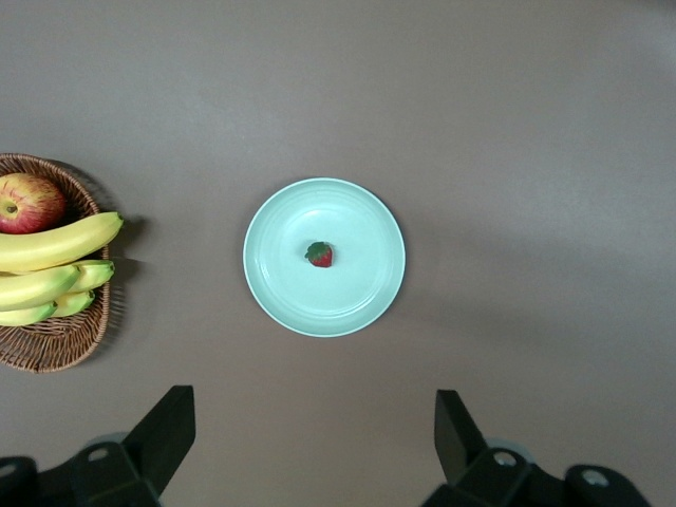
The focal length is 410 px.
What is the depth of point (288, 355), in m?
0.552
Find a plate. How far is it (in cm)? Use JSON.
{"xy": [336, 300], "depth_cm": 52.7}
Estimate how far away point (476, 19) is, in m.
0.468
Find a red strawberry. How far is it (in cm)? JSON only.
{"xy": [320, 254], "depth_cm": 49.4}
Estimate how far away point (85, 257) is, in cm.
49.8
